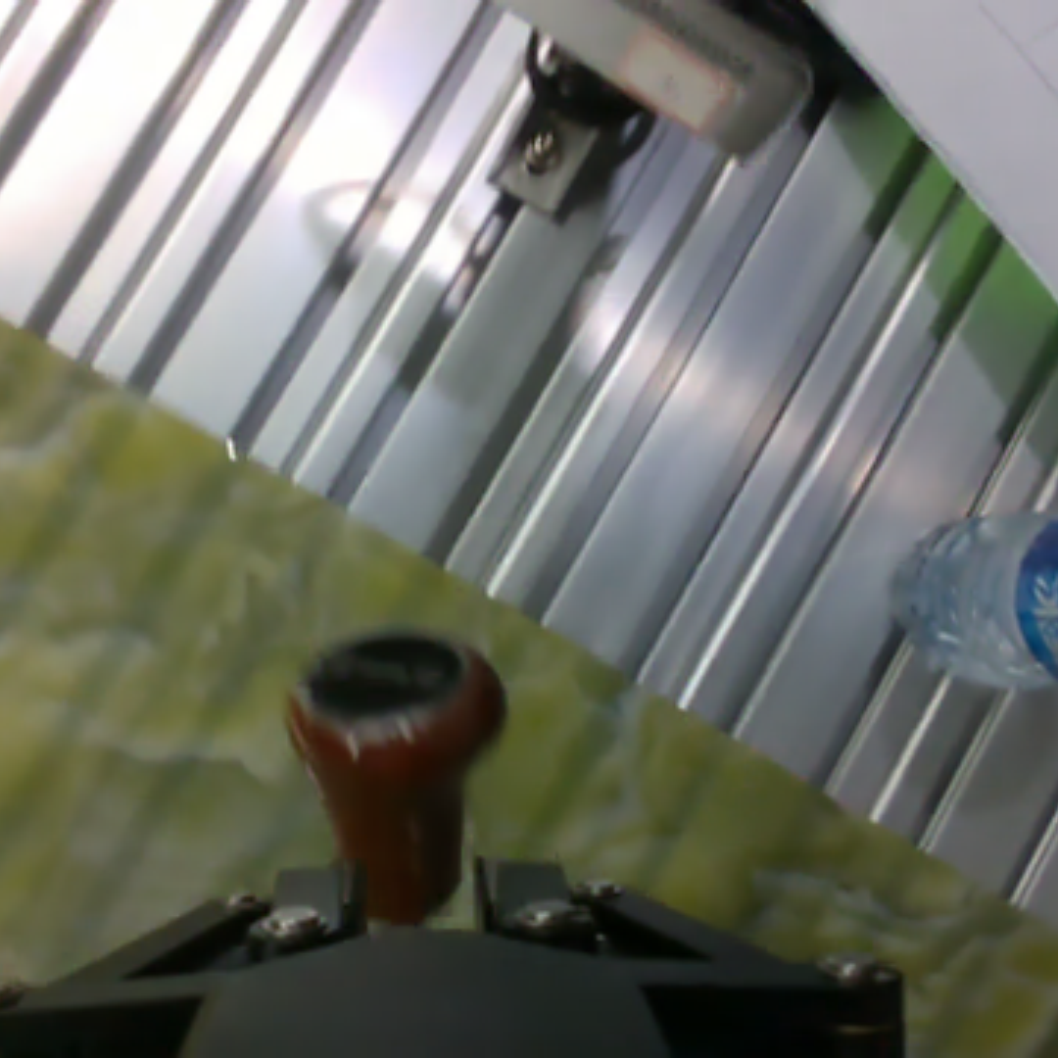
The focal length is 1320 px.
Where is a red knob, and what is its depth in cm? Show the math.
Pixel: (395, 706)
Edges: (296, 748), (463, 793)
Size in pixels = sqrt((463 - 296)^2 + (793 - 748)^2) = 173 px
Physical size: about 3.6 cm
Distance from the camera = focal length * physical size / size in pixels = 1320 * 3.6 / 173 = 27.5 cm
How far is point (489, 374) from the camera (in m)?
0.472
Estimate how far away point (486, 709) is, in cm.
27.0
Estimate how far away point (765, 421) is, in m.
0.484
